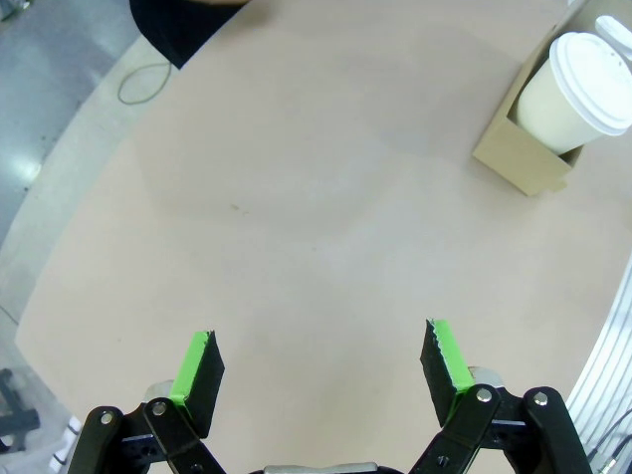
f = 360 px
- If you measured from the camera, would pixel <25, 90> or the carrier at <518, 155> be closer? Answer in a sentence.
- The carrier at <518, 155> is the nearer one.
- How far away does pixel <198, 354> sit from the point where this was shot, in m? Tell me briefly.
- Roughly 0.116 m from the viewpoint.
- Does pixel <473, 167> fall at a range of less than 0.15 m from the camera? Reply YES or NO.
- NO.
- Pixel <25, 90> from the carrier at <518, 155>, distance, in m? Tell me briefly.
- 2.462 m
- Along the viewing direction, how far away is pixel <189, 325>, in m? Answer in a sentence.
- It's 0.349 m away.
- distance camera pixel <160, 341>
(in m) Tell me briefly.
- Depth: 0.347 m.
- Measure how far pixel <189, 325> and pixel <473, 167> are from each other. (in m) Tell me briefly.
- About 0.345 m apart.
